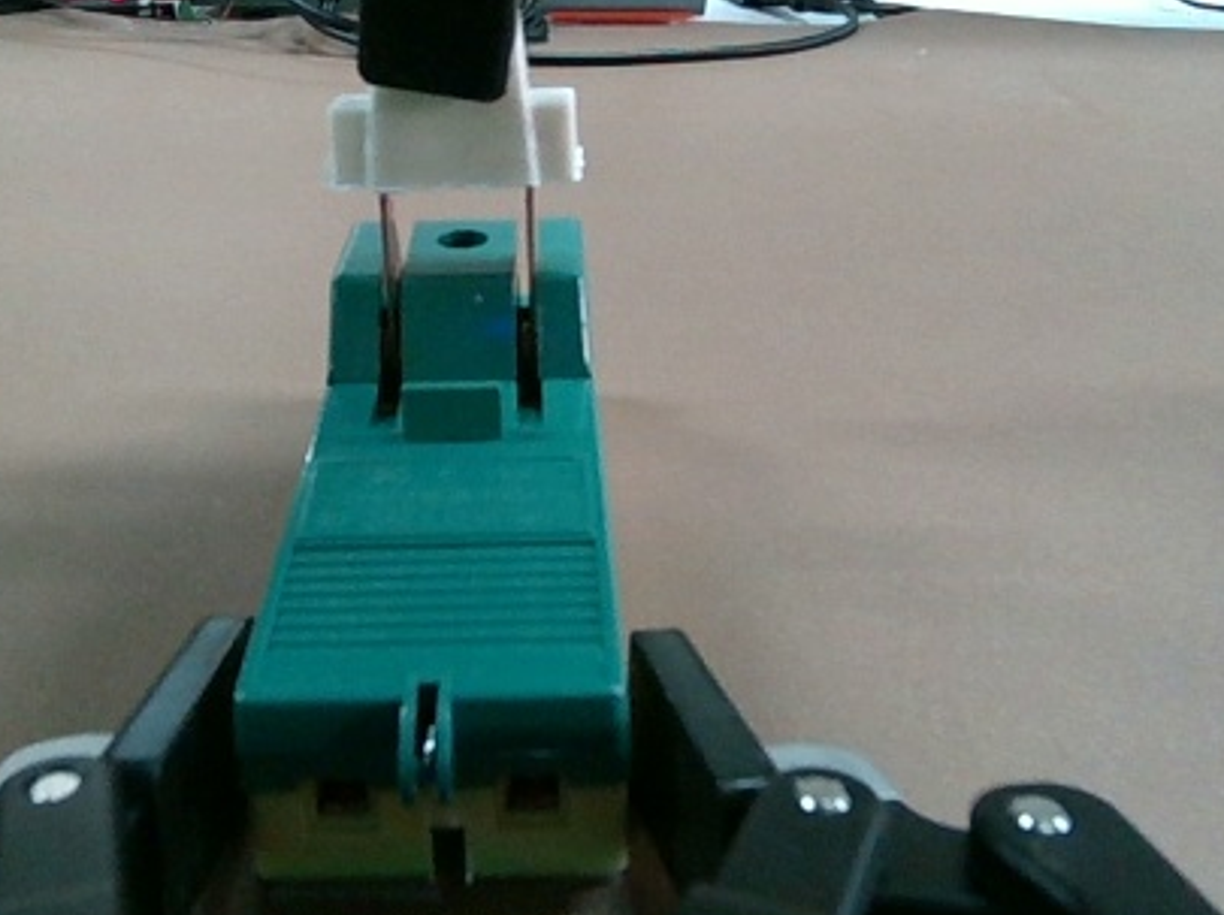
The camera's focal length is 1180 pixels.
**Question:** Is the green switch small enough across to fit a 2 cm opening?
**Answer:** No

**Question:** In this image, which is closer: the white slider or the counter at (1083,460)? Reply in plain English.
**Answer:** Comparing how far the white slider and the counter are from the camera, the nearer is the white slider.

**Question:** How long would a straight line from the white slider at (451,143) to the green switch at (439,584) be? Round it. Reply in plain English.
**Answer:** A straight line from the white slider to the green switch would be 7 cm long.

